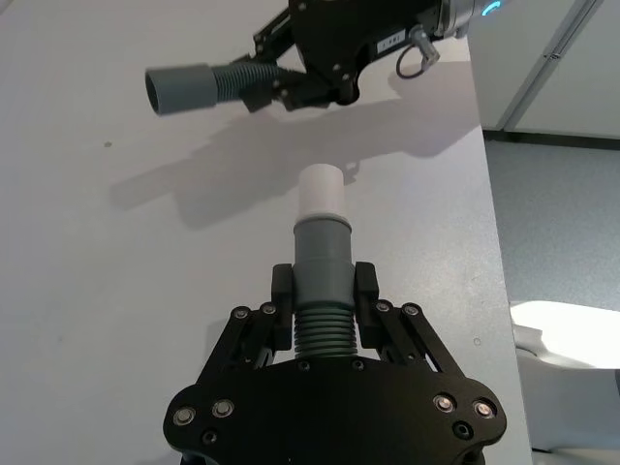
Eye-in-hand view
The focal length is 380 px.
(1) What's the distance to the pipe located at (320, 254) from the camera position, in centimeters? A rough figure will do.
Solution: Approximately 17 cm.
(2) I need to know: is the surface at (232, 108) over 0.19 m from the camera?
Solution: Yes.
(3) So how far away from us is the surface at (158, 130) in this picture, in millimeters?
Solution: Approximately 318 mm.
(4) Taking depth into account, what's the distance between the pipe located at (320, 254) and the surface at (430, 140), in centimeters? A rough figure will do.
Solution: Approximately 22 cm.
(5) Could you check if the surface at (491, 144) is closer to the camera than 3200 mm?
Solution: Yes.
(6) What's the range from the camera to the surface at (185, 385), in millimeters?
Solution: Approximately 206 mm.
